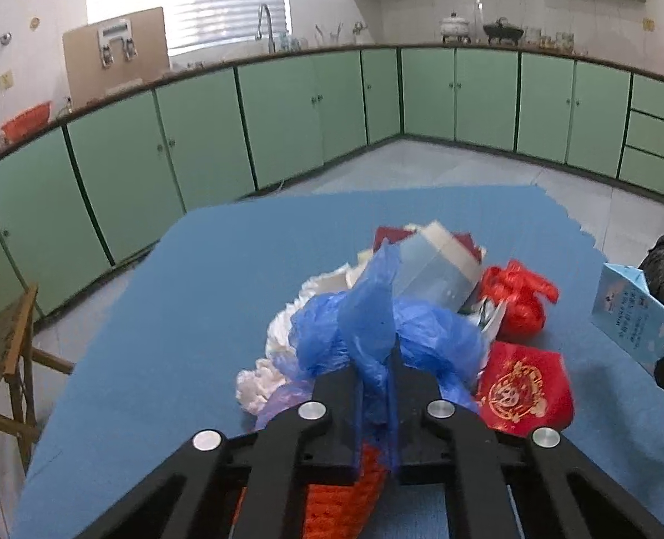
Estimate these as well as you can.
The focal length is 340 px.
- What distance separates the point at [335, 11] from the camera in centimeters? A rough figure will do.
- 214 cm.
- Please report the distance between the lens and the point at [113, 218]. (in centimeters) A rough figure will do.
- 128 cm.
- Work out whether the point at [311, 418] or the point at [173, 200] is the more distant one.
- The point at [173, 200].
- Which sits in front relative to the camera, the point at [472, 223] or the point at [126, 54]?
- The point at [472, 223].
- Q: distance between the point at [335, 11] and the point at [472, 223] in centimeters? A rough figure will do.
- 265 cm.
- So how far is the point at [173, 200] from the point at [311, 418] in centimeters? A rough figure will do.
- 163 cm.
